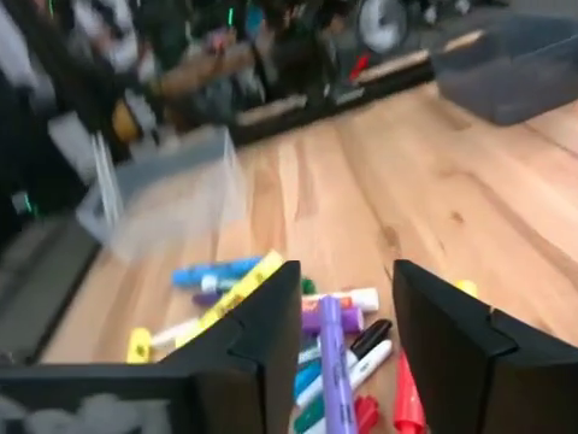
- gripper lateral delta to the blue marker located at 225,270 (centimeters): 10.6 to the left
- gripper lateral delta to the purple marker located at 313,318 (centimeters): 1.5 to the left
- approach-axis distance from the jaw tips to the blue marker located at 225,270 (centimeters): 25.9
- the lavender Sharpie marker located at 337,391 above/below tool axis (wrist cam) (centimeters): 13.9 down
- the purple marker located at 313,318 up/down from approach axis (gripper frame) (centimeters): 13.0 down
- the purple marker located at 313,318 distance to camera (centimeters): 31.1
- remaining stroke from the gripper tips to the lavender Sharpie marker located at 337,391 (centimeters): 10.0
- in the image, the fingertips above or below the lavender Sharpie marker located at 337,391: above
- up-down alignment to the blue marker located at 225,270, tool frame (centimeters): 13.8 down
